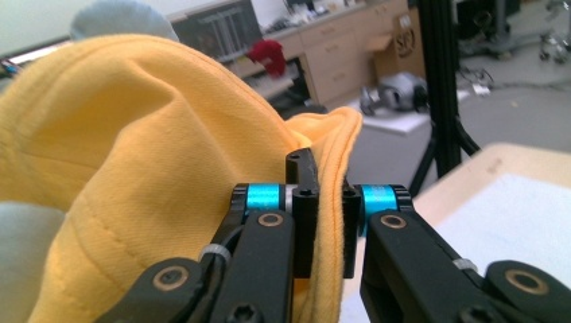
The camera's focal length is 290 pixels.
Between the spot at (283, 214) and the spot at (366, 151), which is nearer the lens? The spot at (283, 214)
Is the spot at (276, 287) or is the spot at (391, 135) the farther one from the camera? The spot at (391, 135)
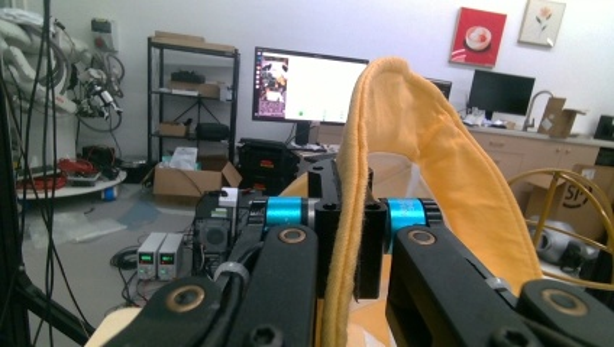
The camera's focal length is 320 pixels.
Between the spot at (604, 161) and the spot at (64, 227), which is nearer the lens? The spot at (64, 227)
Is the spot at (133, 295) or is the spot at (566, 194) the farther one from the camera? The spot at (566, 194)
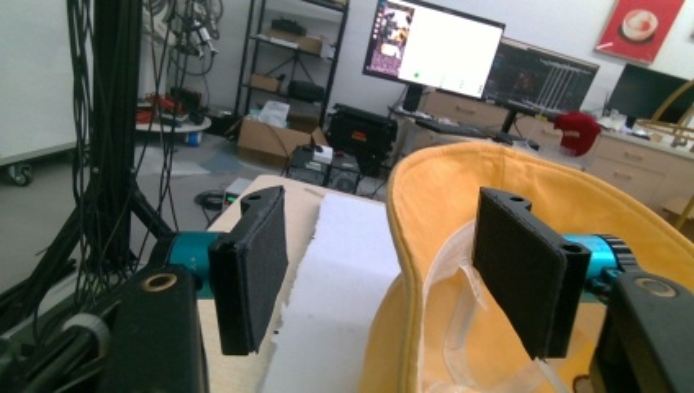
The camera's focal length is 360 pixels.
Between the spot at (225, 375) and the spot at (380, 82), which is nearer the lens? The spot at (225, 375)
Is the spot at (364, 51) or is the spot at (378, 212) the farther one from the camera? The spot at (364, 51)
